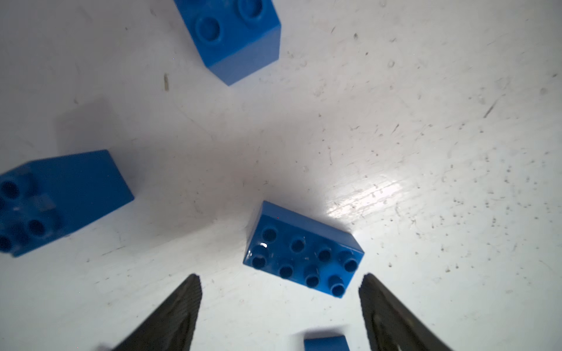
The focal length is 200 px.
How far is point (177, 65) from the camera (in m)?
0.107
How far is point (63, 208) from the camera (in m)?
0.086
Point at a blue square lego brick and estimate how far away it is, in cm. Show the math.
Pixel: (301, 250)
Edge pixels: (253, 232), (356, 269)
Size in pixels = √((356 - 253)² + (269 - 232)²) = 109 px
Actual size ≈ 6.2 cm
Depth = focal length × actual size / size in pixels = 200 × 6.2 / 109 = 11.4 cm
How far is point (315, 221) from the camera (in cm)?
12.4
